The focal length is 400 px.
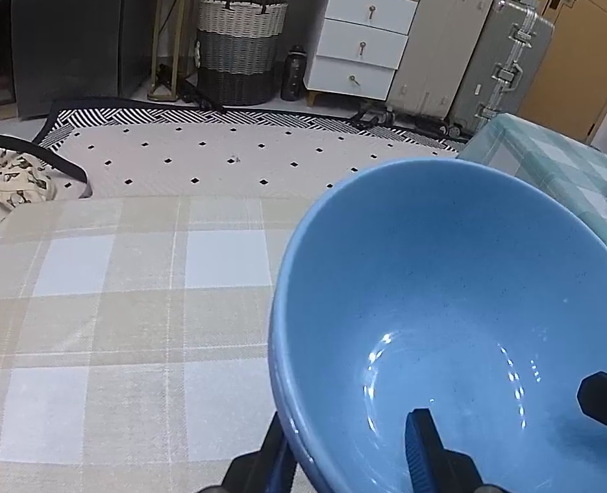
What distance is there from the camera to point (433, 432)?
0.095 m

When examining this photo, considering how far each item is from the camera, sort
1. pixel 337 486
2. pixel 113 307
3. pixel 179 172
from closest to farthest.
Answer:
pixel 337 486 < pixel 113 307 < pixel 179 172

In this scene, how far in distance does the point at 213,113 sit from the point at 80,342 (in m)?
1.337

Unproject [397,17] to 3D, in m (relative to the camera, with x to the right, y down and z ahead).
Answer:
(0.333, -0.929, 1.372)

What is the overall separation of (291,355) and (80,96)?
66.36 inches

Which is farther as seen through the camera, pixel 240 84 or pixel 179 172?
pixel 240 84

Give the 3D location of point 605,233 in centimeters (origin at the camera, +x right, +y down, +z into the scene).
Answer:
(36.6, -3.3, 38.9)

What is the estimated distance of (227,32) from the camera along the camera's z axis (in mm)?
1344

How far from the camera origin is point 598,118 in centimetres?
223.6

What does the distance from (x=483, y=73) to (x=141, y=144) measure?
4.619 feet

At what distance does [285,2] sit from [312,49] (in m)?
0.235

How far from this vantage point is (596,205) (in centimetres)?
44.7

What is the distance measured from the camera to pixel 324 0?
1350 millimetres

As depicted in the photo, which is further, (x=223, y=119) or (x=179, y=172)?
(x=223, y=119)

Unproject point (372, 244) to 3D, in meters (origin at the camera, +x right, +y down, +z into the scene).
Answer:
(0.028, -0.001, 0.161)

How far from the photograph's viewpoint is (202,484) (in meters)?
0.211

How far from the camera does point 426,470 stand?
3.17 inches

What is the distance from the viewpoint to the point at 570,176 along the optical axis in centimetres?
50.0

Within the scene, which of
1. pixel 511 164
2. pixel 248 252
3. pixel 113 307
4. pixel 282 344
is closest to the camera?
pixel 282 344

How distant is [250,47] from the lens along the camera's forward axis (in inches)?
55.20

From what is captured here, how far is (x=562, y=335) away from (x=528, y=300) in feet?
0.083

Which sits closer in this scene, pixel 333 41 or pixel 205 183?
pixel 205 183

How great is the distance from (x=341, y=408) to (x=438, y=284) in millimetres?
76
